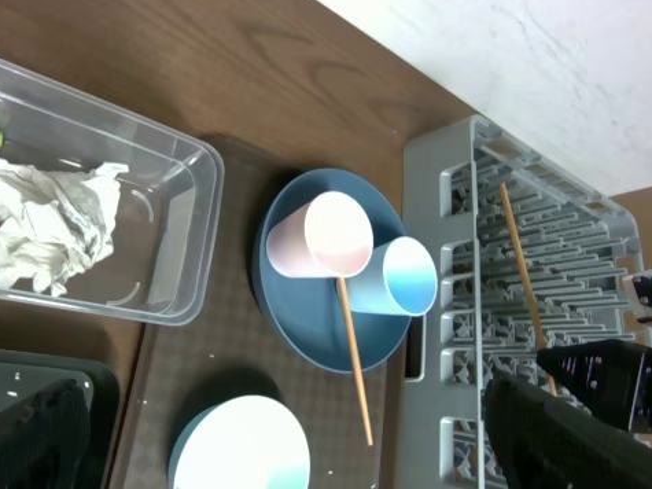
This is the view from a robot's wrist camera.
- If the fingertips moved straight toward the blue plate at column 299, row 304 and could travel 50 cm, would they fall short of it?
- no
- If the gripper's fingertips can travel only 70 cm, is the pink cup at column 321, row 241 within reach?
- yes
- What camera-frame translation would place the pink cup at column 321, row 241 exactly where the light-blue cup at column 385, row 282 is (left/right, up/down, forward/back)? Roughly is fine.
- 6 cm to the right, then 4 cm down, then 2 cm forward
